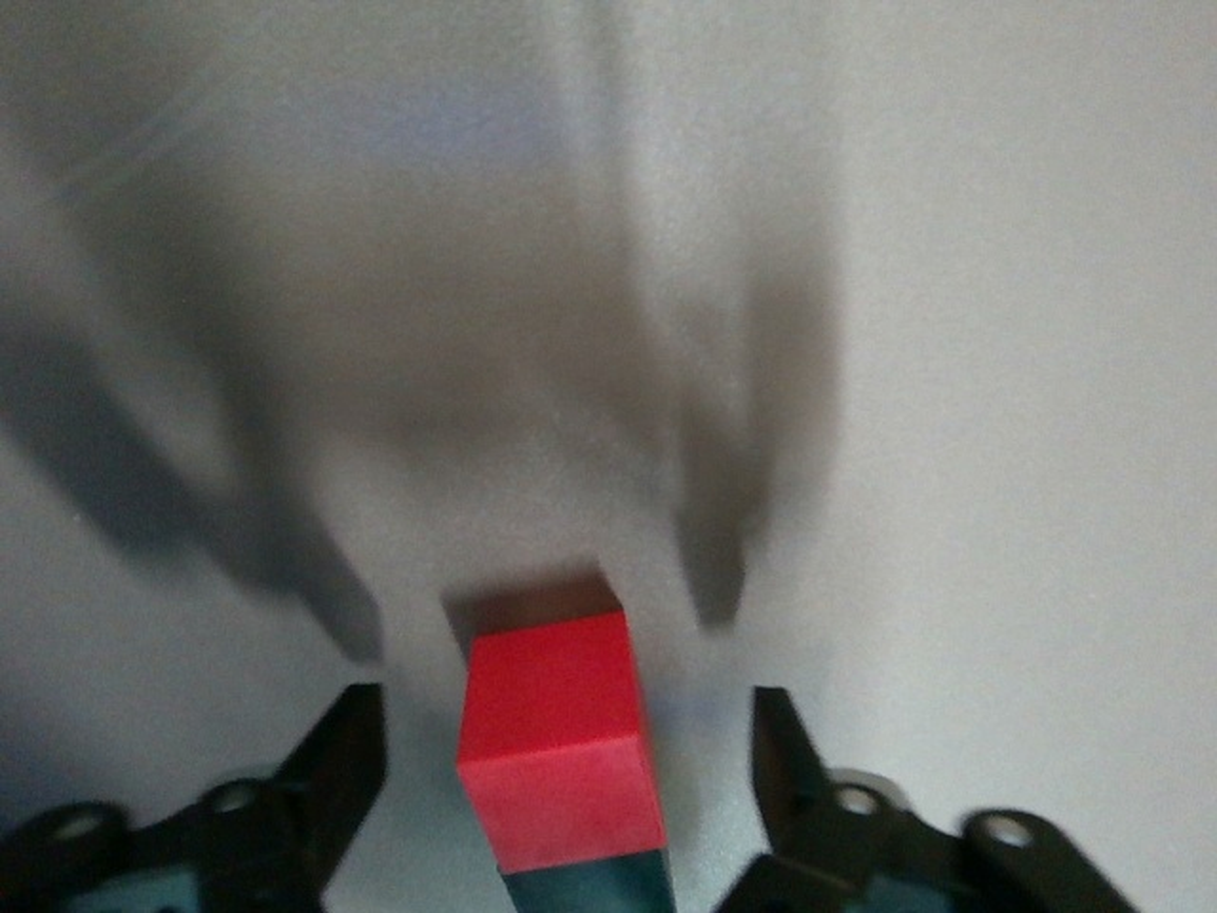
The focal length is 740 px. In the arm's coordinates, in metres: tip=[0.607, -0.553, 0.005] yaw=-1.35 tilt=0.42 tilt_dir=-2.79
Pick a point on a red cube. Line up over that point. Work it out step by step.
Red cube: at (556, 771)
Where the gripper would land: (568, 743)
Offset right in the image ~ -0.001 m
Offset up in the image ~ 0.022 m, ignoring height (the point only appears below the landing spot because of the viewpoint)
Image right, in the arm's axes = (cos(yaw), sin(yaw)) = (cos(-1.35), sin(-1.35)) = (0.219, -0.976)
Image up, in the arm's axes = (-sin(yaw), cos(yaw)) = (0.976, 0.219)
Move = offset right * image right + offset up * image up = -0.001 * (0.219, -0.976) + 0.022 * (0.976, 0.219) = (0.021, 0.006) m
Target = tip + move = (0.607, -0.553) + (0.021, 0.006) = (0.628, -0.547) m
Distance to move = sqrt(0.021**2 + 0.006**2) = 0.022 m
Lined up already (within 0.02 m)? 0.022 >= 0.02, so no
